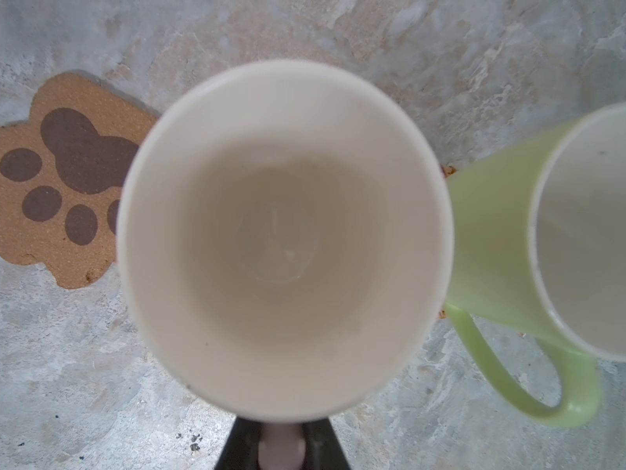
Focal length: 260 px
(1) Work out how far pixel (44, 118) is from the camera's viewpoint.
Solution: 159 millimetres
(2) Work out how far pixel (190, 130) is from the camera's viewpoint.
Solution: 64 millimetres
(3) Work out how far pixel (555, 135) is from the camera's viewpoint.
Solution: 105 millimetres
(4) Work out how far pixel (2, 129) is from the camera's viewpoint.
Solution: 154 millimetres
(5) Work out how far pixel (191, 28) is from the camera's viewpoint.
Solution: 191 millimetres
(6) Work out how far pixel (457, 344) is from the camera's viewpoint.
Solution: 222 millimetres
